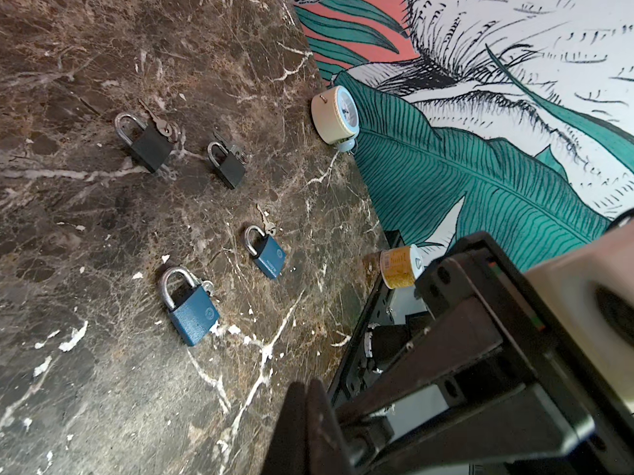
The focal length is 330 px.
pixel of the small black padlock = (x=229, y=168)
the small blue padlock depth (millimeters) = 380
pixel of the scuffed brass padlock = no scuffed brass padlock in view
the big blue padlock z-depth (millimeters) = 287
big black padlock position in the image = (x=149, y=148)
